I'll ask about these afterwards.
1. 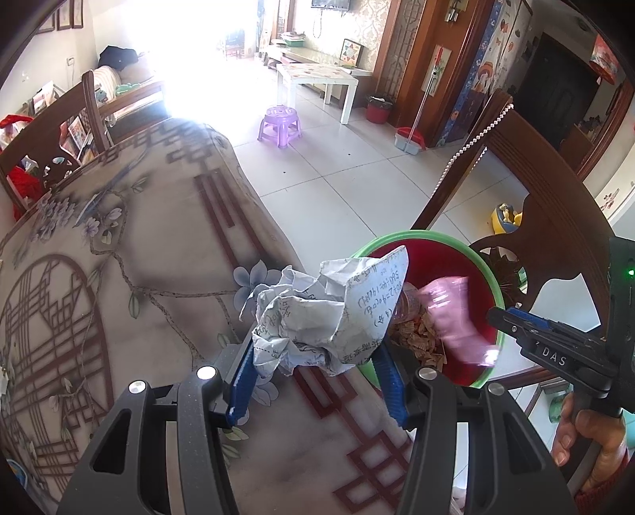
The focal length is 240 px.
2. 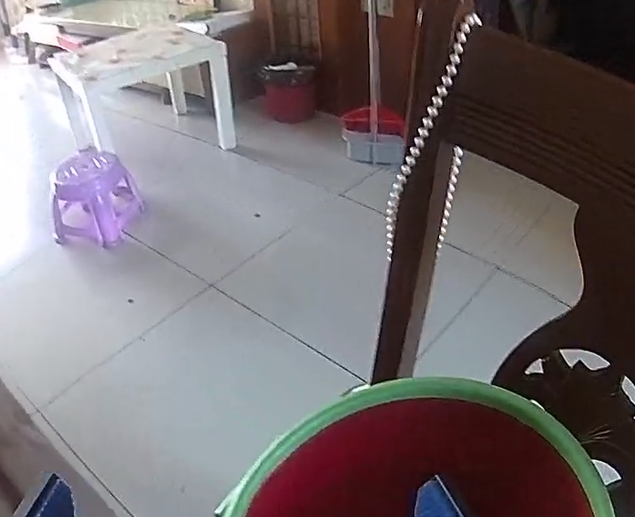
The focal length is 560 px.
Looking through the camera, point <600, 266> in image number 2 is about 12.7 in away.
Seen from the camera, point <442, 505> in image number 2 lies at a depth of 4.0 in.
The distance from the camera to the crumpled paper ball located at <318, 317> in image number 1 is 3.5 in.
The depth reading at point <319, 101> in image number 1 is 80.7 in.
